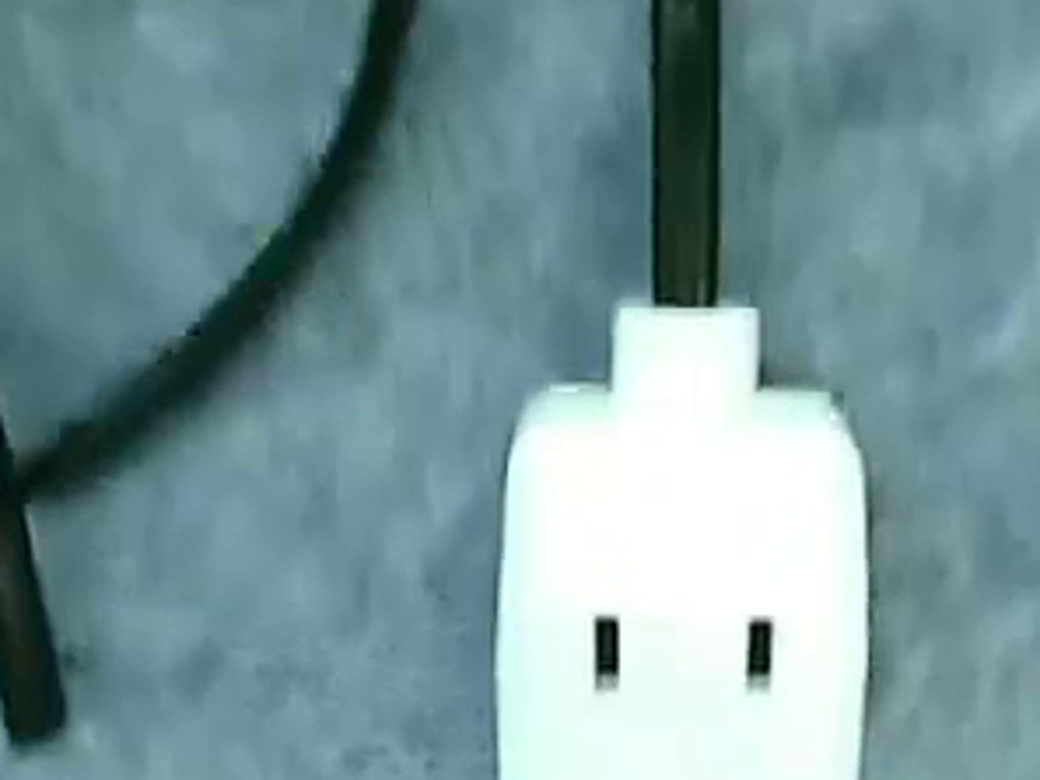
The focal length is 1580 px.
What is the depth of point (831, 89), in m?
0.12
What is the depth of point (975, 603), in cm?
13.7
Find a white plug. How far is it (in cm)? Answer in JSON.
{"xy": [688, 564], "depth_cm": 12.4}
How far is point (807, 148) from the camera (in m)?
0.12
